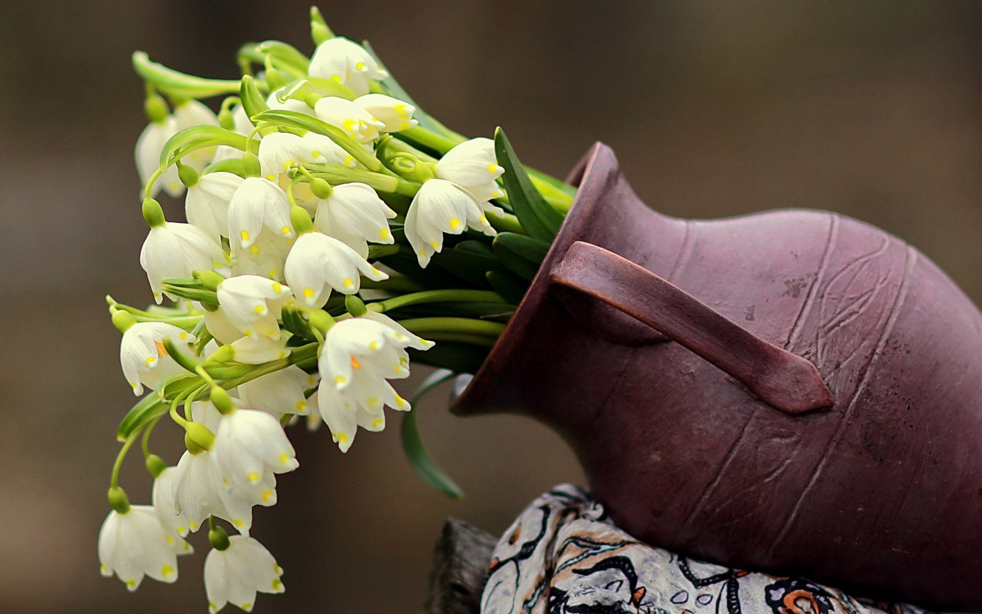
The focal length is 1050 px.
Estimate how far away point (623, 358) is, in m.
0.31
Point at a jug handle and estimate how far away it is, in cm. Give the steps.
Pixel: (694, 327)
Edges: (566, 255), (832, 404)
Apparent size = √((832 - 566)² + (404 - 255)²) = 305 px
Real size ≈ 8.0 cm
Depth = focal length × real size / apparent size = 1050 × 8.0 / 305 = 27.5 cm
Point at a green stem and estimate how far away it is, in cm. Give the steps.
Pixel: (436, 299)
Edges: (369, 306), (500, 295)
Apparent size = √((500 - 369)² + (306 - 295)²) = 131 px
Real size ≈ 3.8 cm
Depth = focal length × real size / apparent size = 1050 × 3.8 / 131 = 30.5 cm
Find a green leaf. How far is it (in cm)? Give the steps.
Pixel: (417, 443)
Edges: (423, 380), (433, 487)
Apparent size = √((433 - 423)² + (487 - 380)²) = 107 px
Real size ≈ 4.0 cm
Depth = focal length × real size / apparent size = 1050 × 4.0 / 107 = 39.3 cm
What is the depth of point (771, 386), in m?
0.28
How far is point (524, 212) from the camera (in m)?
0.30
